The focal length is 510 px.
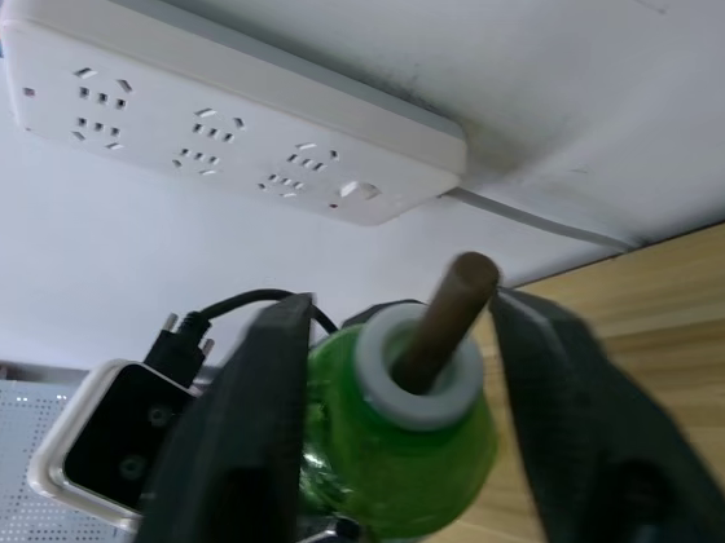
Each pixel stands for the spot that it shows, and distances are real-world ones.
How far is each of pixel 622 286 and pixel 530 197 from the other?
104mm

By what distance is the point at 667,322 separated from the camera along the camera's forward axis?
0.311 meters

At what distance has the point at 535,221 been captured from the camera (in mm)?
331

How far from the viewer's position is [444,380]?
8.7cm

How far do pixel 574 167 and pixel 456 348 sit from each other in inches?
8.49

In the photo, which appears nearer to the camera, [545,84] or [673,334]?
[545,84]

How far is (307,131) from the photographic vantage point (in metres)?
0.194

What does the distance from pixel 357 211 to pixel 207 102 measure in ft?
0.358

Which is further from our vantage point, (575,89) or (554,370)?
(575,89)

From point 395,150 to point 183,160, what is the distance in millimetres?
94

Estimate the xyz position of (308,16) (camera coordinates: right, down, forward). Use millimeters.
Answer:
(-19, -92, 177)

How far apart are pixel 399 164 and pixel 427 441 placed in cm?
15.2

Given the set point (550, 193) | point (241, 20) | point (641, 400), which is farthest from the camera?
point (550, 193)

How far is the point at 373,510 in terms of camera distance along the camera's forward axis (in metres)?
0.094

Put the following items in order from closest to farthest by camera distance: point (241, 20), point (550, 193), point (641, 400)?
point (641, 400) < point (241, 20) < point (550, 193)

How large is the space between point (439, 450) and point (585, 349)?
2.9cm

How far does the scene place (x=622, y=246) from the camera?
1.186 feet

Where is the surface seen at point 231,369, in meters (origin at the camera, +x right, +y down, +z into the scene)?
(-0.019, 0.014, 0.073)

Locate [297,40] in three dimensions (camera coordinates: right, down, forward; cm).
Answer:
(-2.5, -8.8, 18.8)

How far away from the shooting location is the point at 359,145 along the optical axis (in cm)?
20.2

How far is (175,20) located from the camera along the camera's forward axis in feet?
0.536

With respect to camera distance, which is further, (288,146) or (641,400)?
(288,146)

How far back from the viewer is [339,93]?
0.193m
